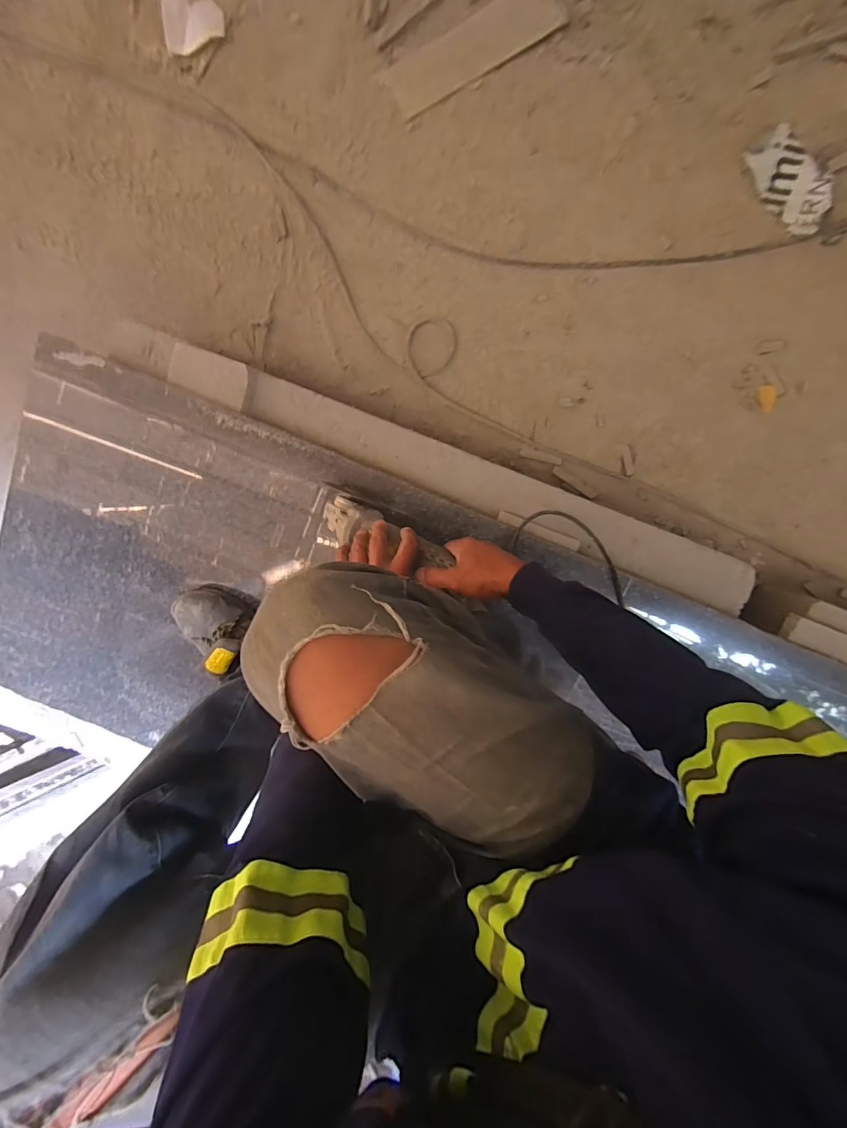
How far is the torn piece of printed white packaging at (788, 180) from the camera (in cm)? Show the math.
Edge pixels: (747, 150), (819, 231)
Real size ≈ 18.3 cm
Size in the image = sqrt((819 - 747)^2 + (231 - 150)^2) = 108 px
Focal length ≈ 420 px
Depth = focal length * real size / size in the image = 420 * 18.3 / 108 = 71.2 cm
